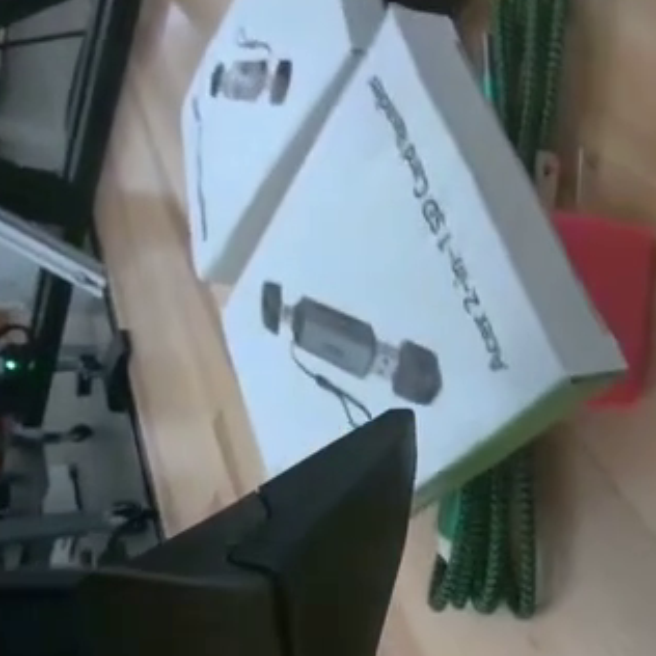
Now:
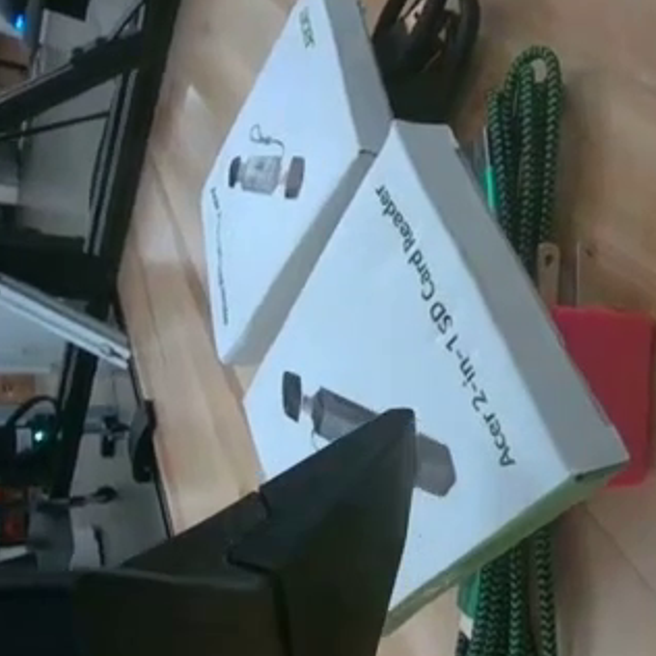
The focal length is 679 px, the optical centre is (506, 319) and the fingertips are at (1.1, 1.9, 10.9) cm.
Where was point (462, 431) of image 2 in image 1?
[452, 338]
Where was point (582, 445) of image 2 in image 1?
[579, 349]
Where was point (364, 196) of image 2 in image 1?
[355, 90]
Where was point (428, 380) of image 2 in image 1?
[418, 285]
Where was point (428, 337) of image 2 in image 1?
[419, 237]
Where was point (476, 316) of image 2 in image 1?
[472, 212]
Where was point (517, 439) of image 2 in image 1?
[510, 341]
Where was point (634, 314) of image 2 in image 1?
[636, 227]
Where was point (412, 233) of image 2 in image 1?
[405, 127]
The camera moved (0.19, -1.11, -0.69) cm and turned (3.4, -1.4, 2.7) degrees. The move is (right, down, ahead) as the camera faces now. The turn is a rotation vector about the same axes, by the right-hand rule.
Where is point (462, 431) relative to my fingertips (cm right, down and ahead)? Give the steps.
Same point in image 1: (452, 338)
Lens distortion: small
With the camera's turn undone = (452, 338) rotated by (-3.4, 1.4, -2.7) degrees = (470, 381)
Disparity in y = 381 − 431 = -50 px
Pixels from centre = 381 − 319 = 62 px
Depth = (focal length × move down − pixels from centre × move ahead) ÷ disparity = (679 × (-1.11) − 62 × (-0.69)) ÷ (-50) = (-753.69 − (-42.78)) ÷ (-50) = -710.91 ÷ (-50) = 14.2 cm
Right of the camera = (x − centre x) × depth ÷ focal length = (462 − 506) × 14.2 ÷ 679 = -0.9 cm
Down from the camera = (y − centre y) × depth ÷ focal length = (431 − 319) × 14.2 ÷ 679 = 2.3 cm
Offset = (right, down, depth) − fingertips = (-0.9, 2.3, 14.2) − (1.1, 1.9, 10.9) = (-2.0, 0.4, 3.3) cm
Between the fingers? no
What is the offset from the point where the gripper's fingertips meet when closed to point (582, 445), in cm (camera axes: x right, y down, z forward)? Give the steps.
Same point in image 1: (579, 349)
Lens distortion: small
With the camera's turn undone = (579, 349) rotated by (-3.4, 1.4, -2.7) degrees = (598, 386)
Disparity in y = 386 − 445 = -59 px
Pixels from centre = 386 − 319 = 67 px
Depth = (focal length × move down − pixels from centre × move ahead) ÷ disparity = (679 × (-1.11) − 67 × (-0.69)) ÷ (-59) = (-753.69 − (-46.23)) ÷ (-59) = -707.46 ÷ (-59) = 12.0 cm
Right of the camera = (x − centre x) × depth ÷ focal length = (582 − 506) × 12.0 ÷ 679 = 1.3 cm
Down from the camera = (y − centre y) × depth ÷ focal length = (445 − 319) × 12.0 ÷ 679 = 2.2 cm
Offset = (right, down, depth) − fingertips = (1.3, 2.2, 12.0) − (1.1, 1.9, 10.9) = (0.2, 0.3, 1.1) cm
Between the fingers? maybe
